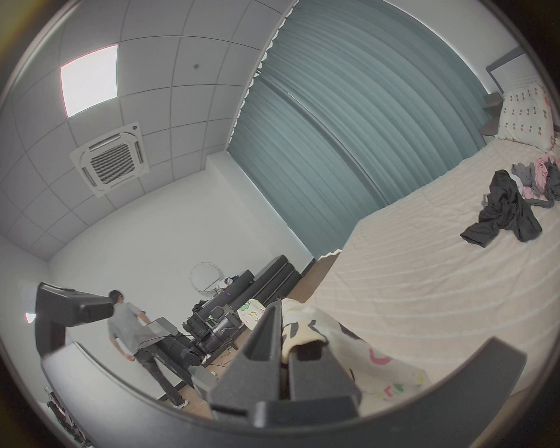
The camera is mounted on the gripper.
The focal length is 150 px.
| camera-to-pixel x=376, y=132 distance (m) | 1.23 |
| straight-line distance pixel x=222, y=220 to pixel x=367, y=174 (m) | 2.39 |
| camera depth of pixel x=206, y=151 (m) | 2.53 |
